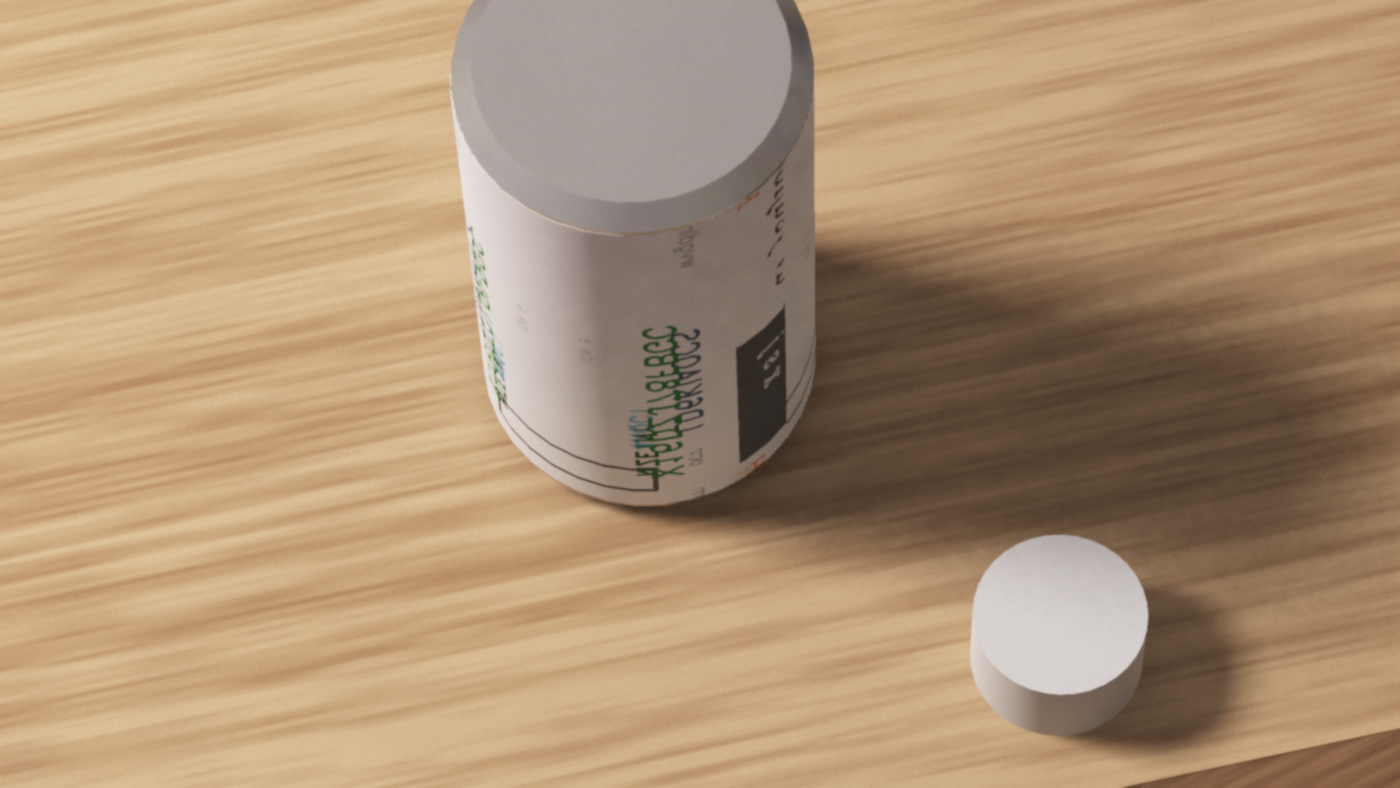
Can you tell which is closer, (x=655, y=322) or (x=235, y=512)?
(x=655, y=322)

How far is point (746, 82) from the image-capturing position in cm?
101.6

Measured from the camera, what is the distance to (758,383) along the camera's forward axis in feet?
3.54

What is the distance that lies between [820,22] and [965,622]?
5.45 inches

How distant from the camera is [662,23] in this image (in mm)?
1022

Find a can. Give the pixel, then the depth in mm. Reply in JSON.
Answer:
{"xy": [640, 234], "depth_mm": 1008}

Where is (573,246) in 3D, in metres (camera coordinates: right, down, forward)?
(-0.023, -0.027, 1.016)

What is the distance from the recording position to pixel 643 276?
1022 mm

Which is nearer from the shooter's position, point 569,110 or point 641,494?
point 569,110

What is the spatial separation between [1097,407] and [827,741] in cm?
9.0

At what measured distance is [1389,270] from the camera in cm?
113.4

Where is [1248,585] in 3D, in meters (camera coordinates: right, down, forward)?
(0.107, 0.037, 1.103)

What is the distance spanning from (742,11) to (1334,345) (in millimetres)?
169

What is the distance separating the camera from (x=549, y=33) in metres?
1.02

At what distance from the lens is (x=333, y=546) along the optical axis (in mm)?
1111

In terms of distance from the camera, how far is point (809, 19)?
116.3cm

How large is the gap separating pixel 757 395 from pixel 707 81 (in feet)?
0.29

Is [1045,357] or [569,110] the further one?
[1045,357]
